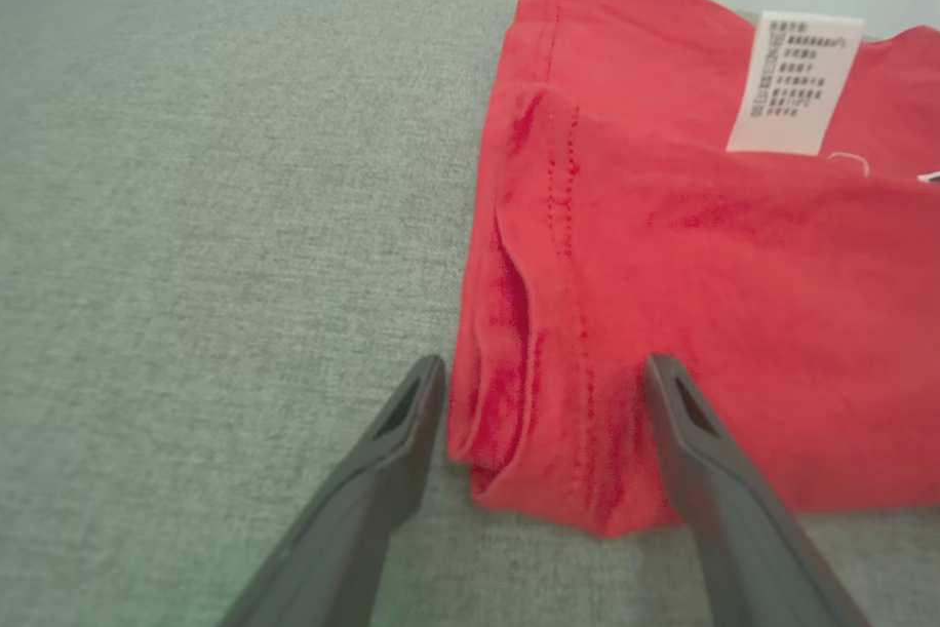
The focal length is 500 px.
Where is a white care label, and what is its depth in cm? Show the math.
Position in the image: (793, 83)
Endpoints: (779, 152), (813, 14)
Size in pixels = sqrt((813 - 779)^2 + (152 - 14)^2) = 142 px
Physical size ≈ 3.5 cm
Distance = focal length * physical size / size in pixels = 500 * 3.5 / 142 = 12.3 cm
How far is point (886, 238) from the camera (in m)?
0.131
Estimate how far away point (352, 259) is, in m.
0.116
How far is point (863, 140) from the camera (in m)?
0.173
